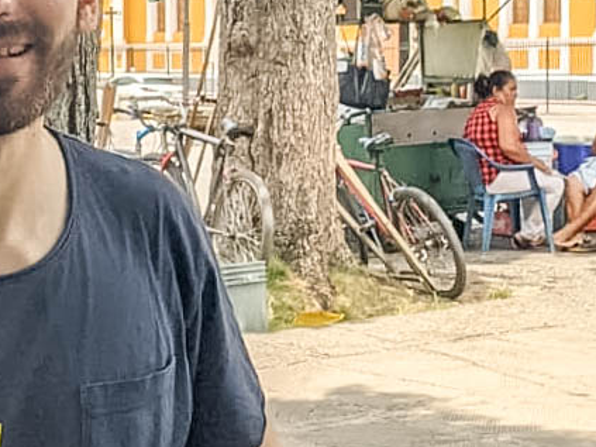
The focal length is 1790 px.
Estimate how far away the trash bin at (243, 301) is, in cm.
793.8
